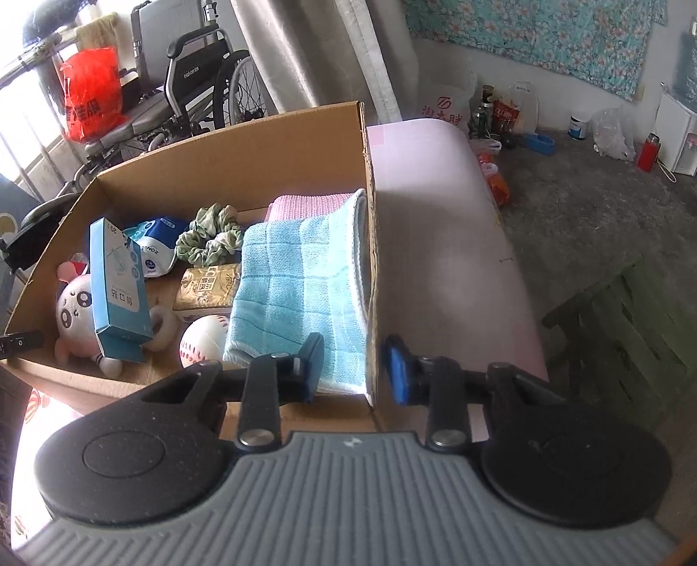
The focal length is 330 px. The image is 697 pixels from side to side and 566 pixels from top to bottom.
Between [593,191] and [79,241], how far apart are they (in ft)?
4.822

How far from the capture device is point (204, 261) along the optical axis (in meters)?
0.305

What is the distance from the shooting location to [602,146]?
3.634ft

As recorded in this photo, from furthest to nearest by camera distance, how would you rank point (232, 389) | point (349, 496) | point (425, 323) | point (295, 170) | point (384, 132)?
1. point (384, 132)
2. point (295, 170)
3. point (425, 323)
4. point (232, 389)
5. point (349, 496)

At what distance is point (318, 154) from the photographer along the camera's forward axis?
0.965ft

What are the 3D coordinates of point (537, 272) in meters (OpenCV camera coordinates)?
(0.543, 0.009, 0.836)

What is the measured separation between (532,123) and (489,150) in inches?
18.42

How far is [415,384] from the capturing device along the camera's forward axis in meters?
0.098

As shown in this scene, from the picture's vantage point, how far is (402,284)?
11.49 inches

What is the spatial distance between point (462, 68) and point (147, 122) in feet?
3.955

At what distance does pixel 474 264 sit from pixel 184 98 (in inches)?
38.19

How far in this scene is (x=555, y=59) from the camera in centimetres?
99.2

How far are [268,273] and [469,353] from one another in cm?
16.2

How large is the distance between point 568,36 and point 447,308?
148.8 centimetres

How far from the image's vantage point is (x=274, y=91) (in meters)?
0.680

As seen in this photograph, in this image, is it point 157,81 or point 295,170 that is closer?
point 295,170

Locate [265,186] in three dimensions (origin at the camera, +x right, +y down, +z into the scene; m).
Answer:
(-0.088, -0.087, 0.324)

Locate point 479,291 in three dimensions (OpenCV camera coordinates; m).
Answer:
(0.112, 0.019, 0.269)

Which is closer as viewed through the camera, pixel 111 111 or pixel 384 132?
pixel 384 132

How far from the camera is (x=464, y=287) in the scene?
275 mm

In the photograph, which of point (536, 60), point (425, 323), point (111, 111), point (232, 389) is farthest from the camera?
point (536, 60)

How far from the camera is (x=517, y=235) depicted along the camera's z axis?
93.4 cm

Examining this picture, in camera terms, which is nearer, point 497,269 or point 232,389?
point 232,389
